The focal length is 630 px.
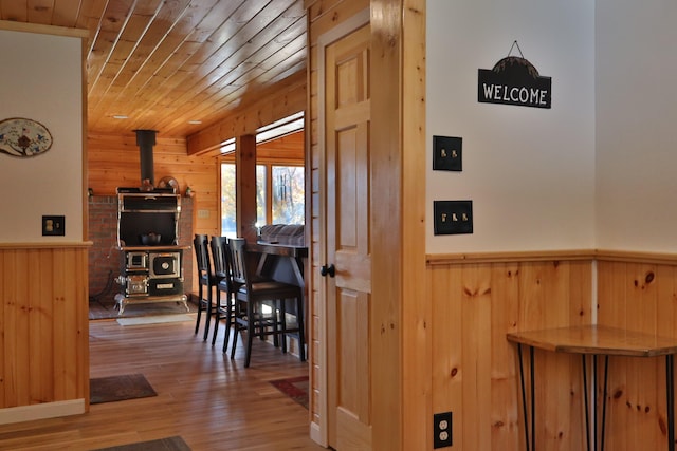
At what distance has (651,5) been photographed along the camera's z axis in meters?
2.42

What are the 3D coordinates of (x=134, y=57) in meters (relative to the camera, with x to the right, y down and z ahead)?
(-1.53, -1.26, 4.74)

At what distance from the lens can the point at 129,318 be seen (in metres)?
7.47

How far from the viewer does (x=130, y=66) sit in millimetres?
5000

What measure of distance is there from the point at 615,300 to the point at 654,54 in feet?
3.23

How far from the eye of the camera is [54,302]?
3.84 meters

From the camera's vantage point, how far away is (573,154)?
8.70 ft

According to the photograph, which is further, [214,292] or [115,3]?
[214,292]

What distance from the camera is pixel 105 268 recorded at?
348 inches

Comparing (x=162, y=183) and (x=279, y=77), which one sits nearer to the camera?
(x=279, y=77)

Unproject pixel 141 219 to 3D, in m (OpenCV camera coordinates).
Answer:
(-2.70, -0.09, 8.65)

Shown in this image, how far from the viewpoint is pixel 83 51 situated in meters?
3.91

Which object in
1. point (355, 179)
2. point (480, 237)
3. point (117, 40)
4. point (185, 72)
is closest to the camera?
point (480, 237)

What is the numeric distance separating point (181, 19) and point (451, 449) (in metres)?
2.88

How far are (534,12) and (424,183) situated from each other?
0.88m

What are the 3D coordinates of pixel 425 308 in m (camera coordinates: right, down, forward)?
(0.33, 0.32, 2.40)

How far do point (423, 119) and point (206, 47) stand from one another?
2.55 metres

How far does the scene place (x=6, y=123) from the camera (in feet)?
12.2

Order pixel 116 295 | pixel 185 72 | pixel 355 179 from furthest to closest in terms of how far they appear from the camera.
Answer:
pixel 116 295
pixel 185 72
pixel 355 179

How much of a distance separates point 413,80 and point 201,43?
245 centimetres

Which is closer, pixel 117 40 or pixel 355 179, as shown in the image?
pixel 355 179

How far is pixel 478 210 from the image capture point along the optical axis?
2.48 m

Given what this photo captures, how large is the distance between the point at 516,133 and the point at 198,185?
768 centimetres
